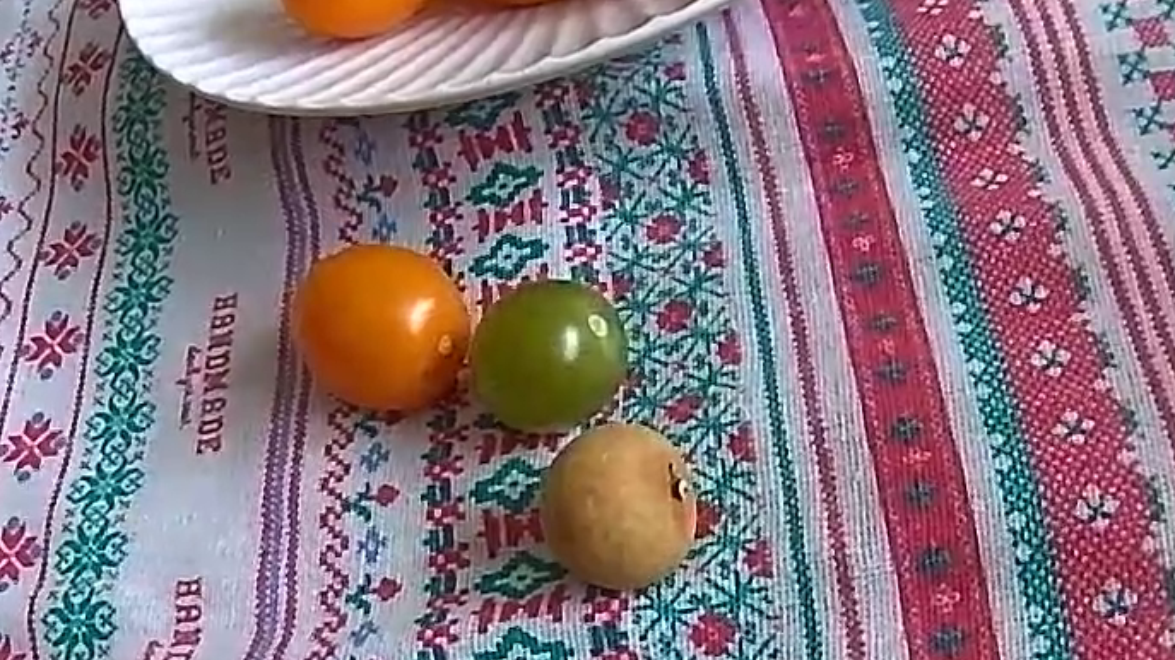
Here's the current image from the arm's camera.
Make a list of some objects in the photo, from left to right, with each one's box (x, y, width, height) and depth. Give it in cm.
orange tomato: [289, 243, 183, 171], 22.7 cm
green tomato: [470, 280, 158, 153], 21.4 cm

